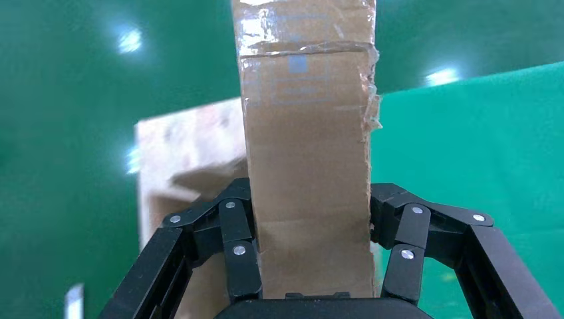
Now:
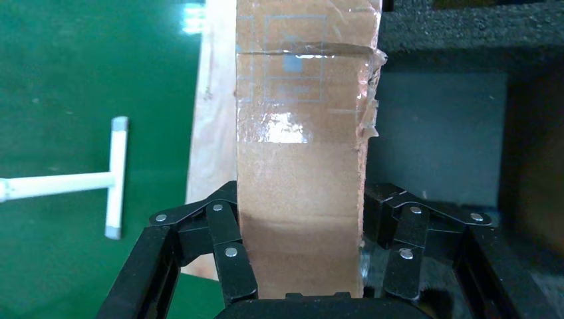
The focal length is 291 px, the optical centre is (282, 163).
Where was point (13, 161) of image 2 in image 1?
out of view
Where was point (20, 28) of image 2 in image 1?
out of view
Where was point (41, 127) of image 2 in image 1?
out of view
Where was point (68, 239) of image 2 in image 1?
out of view
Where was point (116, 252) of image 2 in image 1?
out of view
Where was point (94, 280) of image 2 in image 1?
out of view
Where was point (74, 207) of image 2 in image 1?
out of view
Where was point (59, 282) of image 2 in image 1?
out of view
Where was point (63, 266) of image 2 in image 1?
out of view
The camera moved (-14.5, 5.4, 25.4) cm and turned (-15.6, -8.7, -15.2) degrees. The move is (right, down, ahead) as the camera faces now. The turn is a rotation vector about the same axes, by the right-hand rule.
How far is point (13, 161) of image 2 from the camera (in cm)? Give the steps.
Same point in image 1: out of view, so can't triangulate
Depth ~ 45.3 cm
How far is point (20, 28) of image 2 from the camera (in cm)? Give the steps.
Same point in image 1: out of view, so can't triangulate
Depth ~ 42.2 cm
